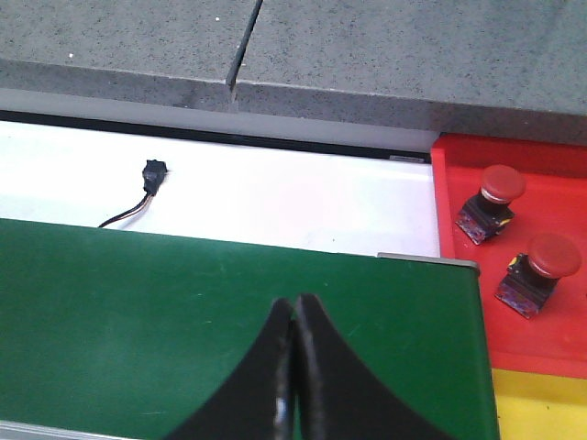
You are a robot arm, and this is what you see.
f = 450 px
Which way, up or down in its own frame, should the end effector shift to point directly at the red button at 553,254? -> Down.
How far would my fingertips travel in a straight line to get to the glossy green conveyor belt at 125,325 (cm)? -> 23.9 cm.
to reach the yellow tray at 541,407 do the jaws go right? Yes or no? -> Yes.
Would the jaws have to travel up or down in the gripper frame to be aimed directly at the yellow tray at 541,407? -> Down.
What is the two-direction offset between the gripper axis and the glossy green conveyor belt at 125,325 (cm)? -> Left: 12.0 cm / down: 11.7 cm.
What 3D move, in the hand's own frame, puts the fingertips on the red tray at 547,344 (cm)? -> Right: 21.0 cm / down: 16.9 cm / forward: 22.2 cm.
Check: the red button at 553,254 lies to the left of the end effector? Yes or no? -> No.
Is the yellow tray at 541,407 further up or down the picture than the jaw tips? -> Down.
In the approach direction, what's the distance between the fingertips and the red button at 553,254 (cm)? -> 21.7 cm.
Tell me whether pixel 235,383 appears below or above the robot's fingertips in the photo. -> Below.
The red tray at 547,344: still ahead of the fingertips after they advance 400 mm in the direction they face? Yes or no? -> No.
